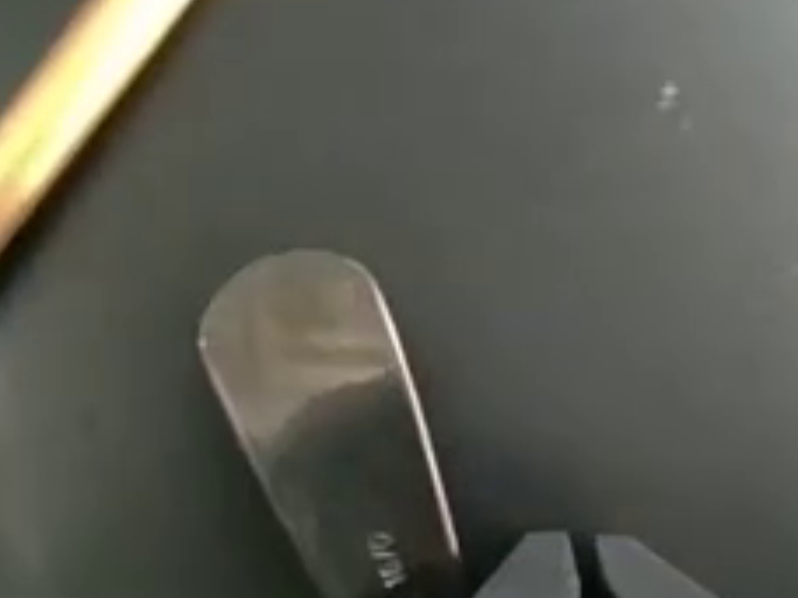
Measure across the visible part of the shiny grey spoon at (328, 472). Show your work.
Actual span ~ 1.6 cm
Opposite edges: (269, 502), (423, 425)
Span in pixels = sqrt((423 - 269)**2 + (502 - 425)**2) = 172 px
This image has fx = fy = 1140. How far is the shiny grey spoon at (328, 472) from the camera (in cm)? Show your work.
Distance = focal length * actual span / span in pixels = 1140 * 1.6 / 172 = 10.6 cm
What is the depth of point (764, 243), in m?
0.118
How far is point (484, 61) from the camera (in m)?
0.114
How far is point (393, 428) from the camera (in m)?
0.109
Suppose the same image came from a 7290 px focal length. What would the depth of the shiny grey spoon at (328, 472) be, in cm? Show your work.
Distance = focal length * actual span / span in pixels = 7290 * 1.6 / 172 = 67.8 cm
